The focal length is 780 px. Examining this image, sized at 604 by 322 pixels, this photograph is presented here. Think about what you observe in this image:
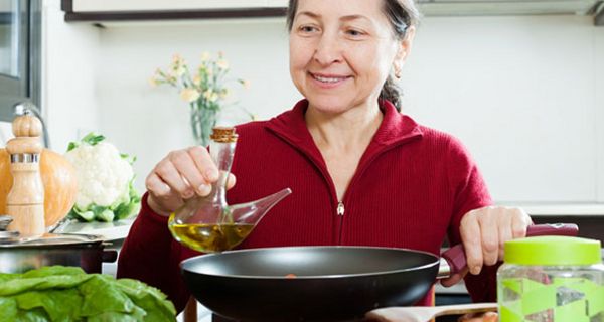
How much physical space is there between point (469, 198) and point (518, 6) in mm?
1514

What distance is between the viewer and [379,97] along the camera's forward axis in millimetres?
1616

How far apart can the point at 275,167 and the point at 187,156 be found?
0.51 metres

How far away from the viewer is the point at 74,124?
296cm

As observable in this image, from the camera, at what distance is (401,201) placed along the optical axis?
1410 millimetres

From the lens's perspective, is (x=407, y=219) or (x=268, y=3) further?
(x=268, y=3)

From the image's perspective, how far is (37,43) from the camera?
2.72 meters

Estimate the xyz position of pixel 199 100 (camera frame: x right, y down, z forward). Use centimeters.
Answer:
(-39, -23, 298)

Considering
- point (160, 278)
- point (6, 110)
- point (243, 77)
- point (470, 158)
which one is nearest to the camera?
point (160, 278)

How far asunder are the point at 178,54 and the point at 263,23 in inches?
14.0

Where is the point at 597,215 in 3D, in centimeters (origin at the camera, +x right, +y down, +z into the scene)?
(89, 17, 234)

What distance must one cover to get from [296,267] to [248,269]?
0.06 meters

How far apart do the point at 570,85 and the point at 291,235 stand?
1844mm

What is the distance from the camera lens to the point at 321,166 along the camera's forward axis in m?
1.40

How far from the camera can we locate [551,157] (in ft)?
9.50

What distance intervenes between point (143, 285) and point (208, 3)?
218 centimetres

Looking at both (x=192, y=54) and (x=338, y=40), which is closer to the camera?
(x=338, y=40)

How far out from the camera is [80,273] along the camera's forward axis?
0.73 meters

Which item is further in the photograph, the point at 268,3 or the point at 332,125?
the point at 268,3

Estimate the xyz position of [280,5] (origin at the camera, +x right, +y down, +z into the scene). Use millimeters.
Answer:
(-77, -552, 2758)

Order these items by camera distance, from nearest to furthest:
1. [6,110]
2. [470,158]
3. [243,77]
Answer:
1. [470,158]
2. [6,110]
3. [243,77]

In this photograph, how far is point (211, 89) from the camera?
2.97 metres

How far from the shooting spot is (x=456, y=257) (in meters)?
0.89
